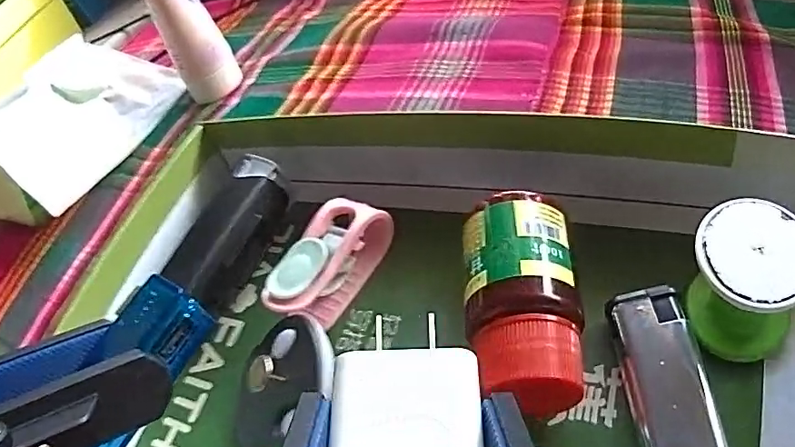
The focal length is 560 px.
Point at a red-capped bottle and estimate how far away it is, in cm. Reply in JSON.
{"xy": [523, 287], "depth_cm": 13.3}
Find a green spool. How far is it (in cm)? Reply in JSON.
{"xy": [750, 287], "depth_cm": 11.3}
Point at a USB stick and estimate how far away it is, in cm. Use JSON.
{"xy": [164, 319], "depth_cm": 13.6}
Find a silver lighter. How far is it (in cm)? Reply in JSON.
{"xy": [678, 414], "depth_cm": 12.2}
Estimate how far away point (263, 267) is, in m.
0.205
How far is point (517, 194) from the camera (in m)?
0.150
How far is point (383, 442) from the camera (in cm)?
10.6
